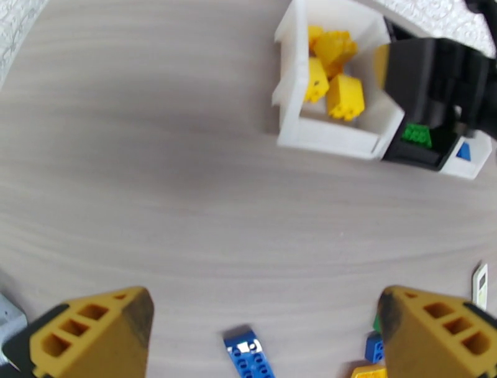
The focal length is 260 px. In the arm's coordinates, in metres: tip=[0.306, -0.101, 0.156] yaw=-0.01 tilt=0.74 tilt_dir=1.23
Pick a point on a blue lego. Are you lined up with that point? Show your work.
Blue lego: at (244, 348)
Going straight down, the gripper lands at: (215, 265)
Offset right in the picture: about 0.023 m
Offset up in the picture: about -0.081 m
Picture right, in the arm's axes = (cos(yaw), sin(yaw)) = (cos(-0.01), sin(-0.01)) = (1.000, -0.010)
Picture up, in the arm's axes = (-sin(yaw), cos(yaw)) = (0.010, 1.000)
Move = offset right * picture right + offset up * picture up = 0.023 * (1.000, -0.010) + (-0.081) * (0.010, 1.000) = (0.022, -0.081) m
Goal = tip + move = (0.306, -0.101) + (0.022, -0.081) = (0.328, -0.182) m
Distance to move = sqrt(0.022^2 + (-0.081)^2) = 0.084 m
Lined up (within 0.02 m)? 0.084 >= 0.02, so no
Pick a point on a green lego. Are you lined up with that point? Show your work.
Green lego: at (416, 134)
Going straight down, the gripper lands at: (215, 265)
Offset right in the picture: about 0.249 m
Offset up in the picture: about 0.152 m
Picture right, in the arm's axes = (cos(yaw), sin(yaw)) = (cos(-0.01), sin(-0.01)) = (1.000, -0.010)
Picture up, in the arm's axes = (-sin(yaw), cos(yaw)) = (0.010, 1.000)
Move = offset right * picture right + offset up * picture up = 0.249 * (1.000, -0.010) + 0.152 * (0.010, 1.000) = (0.251, 0.150) m
Goal = tip + move = (0.306, -0.101) + (0.251, 0.150) = (0.557, 0.049) m
Distance to move = sqrt(0.251^2 + 0.150^2) = 0.292 m
Lined up (within 0.02 m)? 0.292 >= 0.02, so no
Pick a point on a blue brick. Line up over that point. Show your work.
Blue brick: at (463, 154)
Going straight down, the gripper lands at: (215, 265)
Offset right in the picture: about 0.367 m
Offset up in the picture: about 0.137 m
Picture right, in the arm's axes = (cos(yaw), sin(yaw)) = (cos(-0.01), sin(-0.01)) = (1.000, -0.010)
Picture up, in the arm's axes = (-sin(yaw), cos(yaw)) = (0.010, 1.000)
Move = offset right * picture right + offset up * picture up = 0.367 * (1.000, -0.010) + 0.137 * (0.010, 1.000) = (0.368, 0.133) m
Goal = tip + move = (0.306, -0.101) + (0.368, 0.133) = (0.674, 0.032) m
Distance to move = sqrt(0.368^2 + 0.133^2) = 0.391 m
Already lined up (within 0.02 m)? 0.391 >= 0.02, so no
